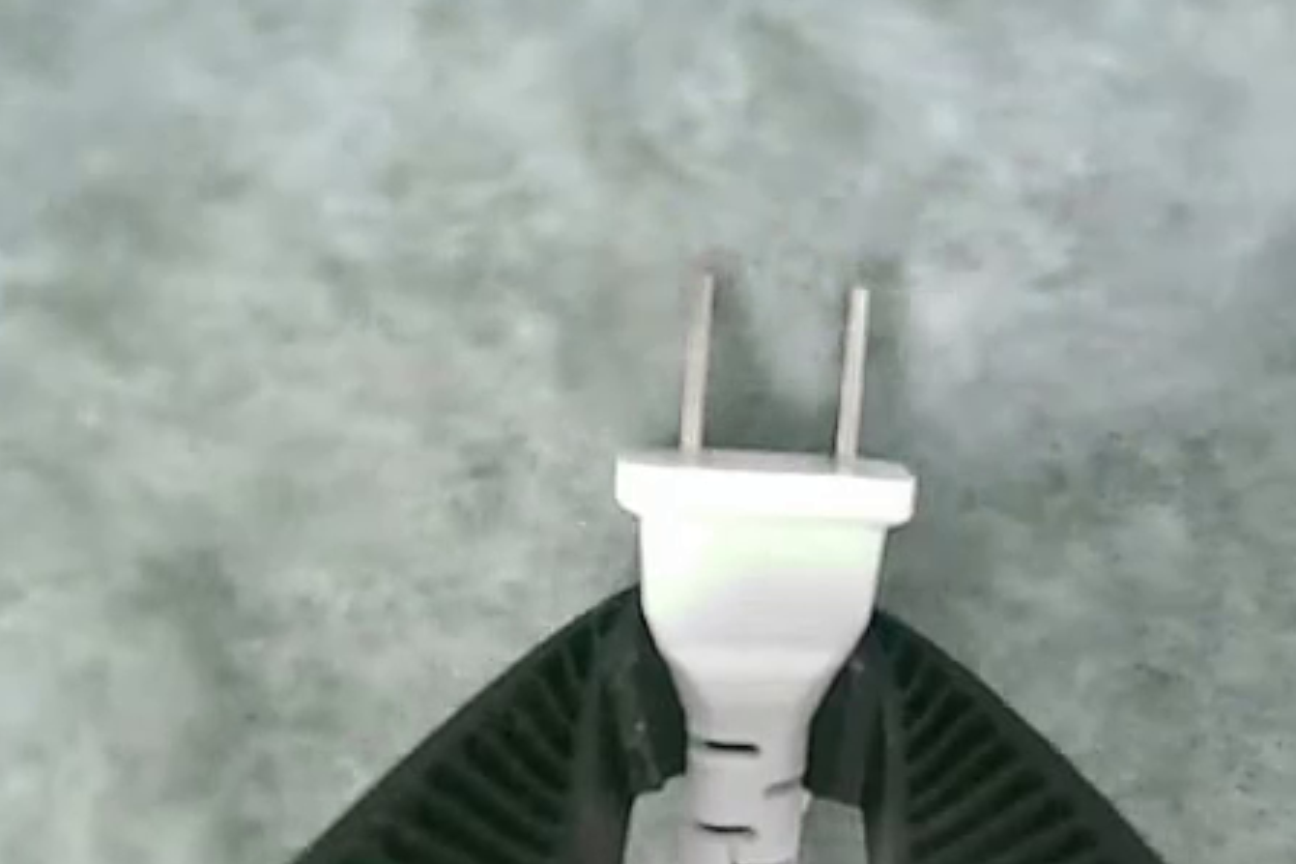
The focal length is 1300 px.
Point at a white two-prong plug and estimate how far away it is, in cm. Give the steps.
Location: (761, 546)
Endpoints: (639, 550), (868, 624)
Apparent size = √((868 - 639)² + (624 - 550)²) = 241 px
True size ≈ 2.0 cm
Distance from the camera = focal length × true size / apparent size = 1300 × 2.0 / 241 = 10.8 cm
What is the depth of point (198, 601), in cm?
11.6
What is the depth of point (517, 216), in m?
0.107
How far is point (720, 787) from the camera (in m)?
0.116
